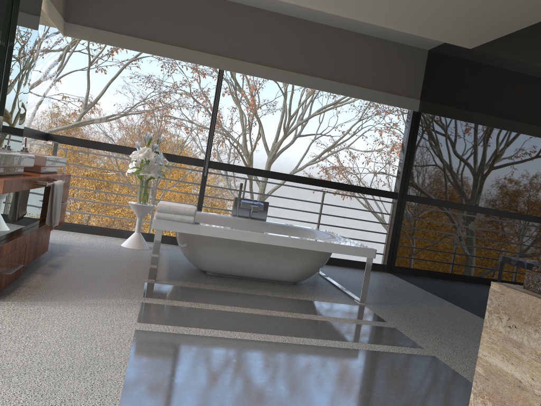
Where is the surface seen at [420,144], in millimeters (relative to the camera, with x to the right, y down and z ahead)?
(1924, -696, 6017)

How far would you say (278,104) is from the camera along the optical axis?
7.73 metres

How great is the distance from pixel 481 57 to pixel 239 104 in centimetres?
1272

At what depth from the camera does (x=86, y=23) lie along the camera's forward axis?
5.29 metres

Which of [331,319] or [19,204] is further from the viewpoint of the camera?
[331,319]

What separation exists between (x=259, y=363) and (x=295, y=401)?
397mm

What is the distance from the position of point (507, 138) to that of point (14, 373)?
437 centimetres

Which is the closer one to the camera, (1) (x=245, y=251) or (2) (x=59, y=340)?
(2) (x=59, y=340)

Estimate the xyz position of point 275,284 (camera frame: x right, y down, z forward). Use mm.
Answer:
(47, 810, 4426)

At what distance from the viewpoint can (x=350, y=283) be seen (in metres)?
5.07

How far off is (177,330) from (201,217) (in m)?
2.29

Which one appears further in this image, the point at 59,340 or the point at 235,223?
the point at 235,223

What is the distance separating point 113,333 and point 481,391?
71.2 inches

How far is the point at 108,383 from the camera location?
1.96 meters

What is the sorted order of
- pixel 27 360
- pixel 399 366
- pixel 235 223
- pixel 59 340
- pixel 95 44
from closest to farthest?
pixel 27 360 → pixel 59 340 → pixel 399 366 → pixel 235 223 → pixel 95 44

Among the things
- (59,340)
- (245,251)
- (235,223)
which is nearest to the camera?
(59,340)

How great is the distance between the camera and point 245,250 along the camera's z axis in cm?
416

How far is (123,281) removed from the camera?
3623 mm

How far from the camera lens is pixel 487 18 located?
14.4ft

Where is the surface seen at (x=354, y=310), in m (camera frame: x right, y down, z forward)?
(0.70, 0.93, 3.90)

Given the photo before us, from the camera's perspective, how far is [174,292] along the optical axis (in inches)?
139

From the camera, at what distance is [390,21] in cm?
485

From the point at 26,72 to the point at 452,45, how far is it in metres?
4.66
